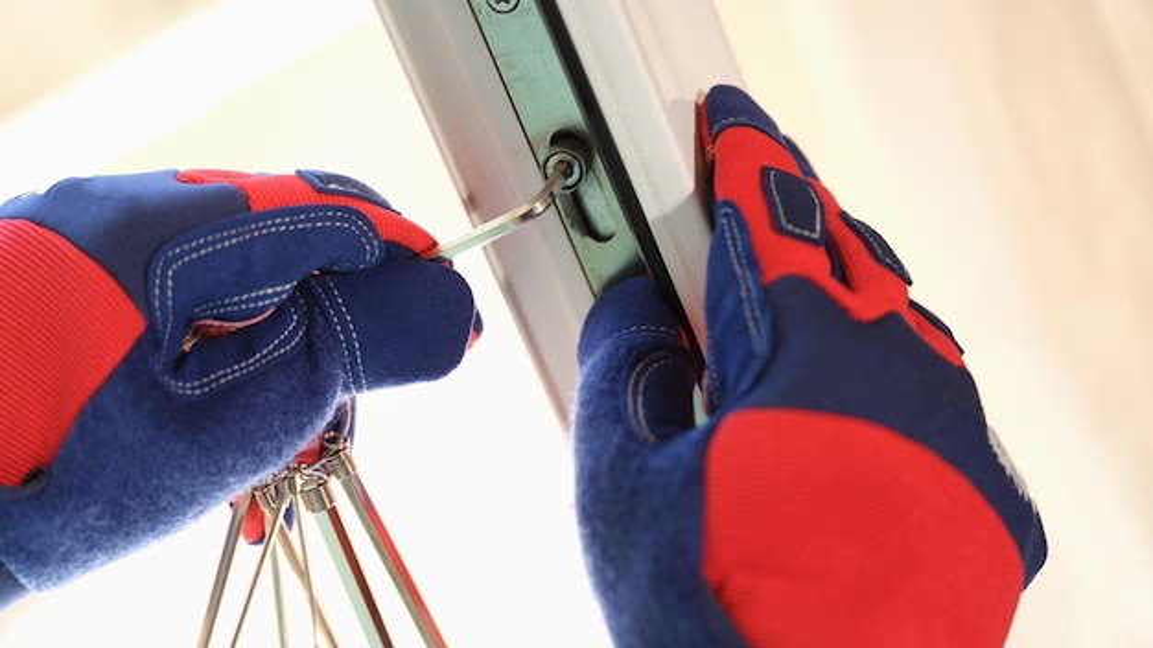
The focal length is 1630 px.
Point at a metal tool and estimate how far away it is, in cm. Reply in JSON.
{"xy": [518, 214], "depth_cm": 36.0}
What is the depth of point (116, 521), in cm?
32.6
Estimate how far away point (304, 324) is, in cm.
35.4
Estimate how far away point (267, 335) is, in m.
0.345
